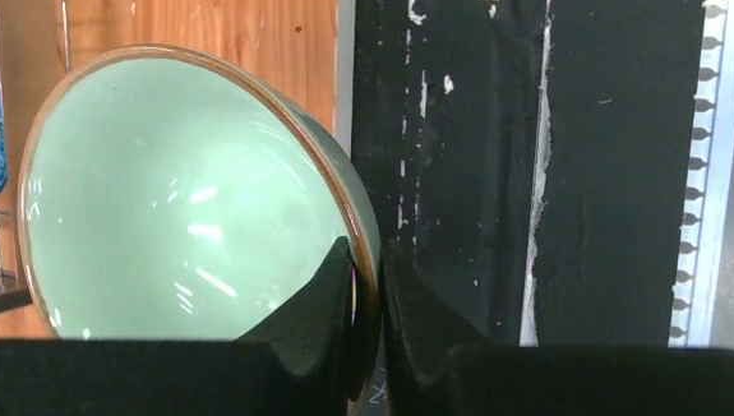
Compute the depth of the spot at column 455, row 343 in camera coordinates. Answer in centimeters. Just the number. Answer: 7.9
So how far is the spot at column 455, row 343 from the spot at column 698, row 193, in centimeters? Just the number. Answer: 16.2
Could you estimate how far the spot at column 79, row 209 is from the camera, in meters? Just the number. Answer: 0.172
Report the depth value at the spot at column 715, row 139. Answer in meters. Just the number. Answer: 0.193
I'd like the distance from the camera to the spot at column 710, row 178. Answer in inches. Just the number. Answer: 7.7
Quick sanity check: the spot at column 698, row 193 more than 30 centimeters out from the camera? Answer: No
